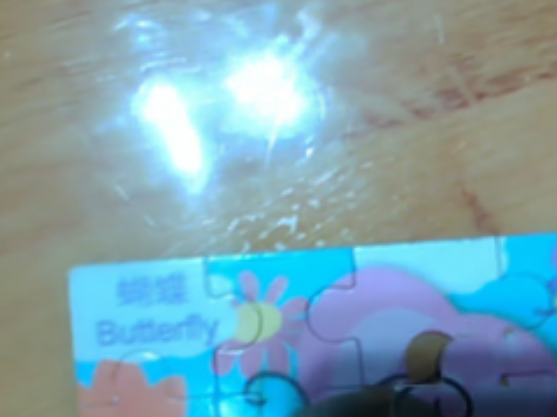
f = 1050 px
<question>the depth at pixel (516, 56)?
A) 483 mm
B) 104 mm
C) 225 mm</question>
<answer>C</answer>
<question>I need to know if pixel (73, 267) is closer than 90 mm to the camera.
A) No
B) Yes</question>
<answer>A</answer>
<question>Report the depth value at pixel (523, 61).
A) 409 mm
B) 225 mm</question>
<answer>B</answer>
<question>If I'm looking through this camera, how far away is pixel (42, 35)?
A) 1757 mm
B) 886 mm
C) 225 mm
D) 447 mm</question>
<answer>C</answer>
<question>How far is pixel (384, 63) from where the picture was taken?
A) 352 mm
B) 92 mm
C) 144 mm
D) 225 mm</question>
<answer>D</answer>
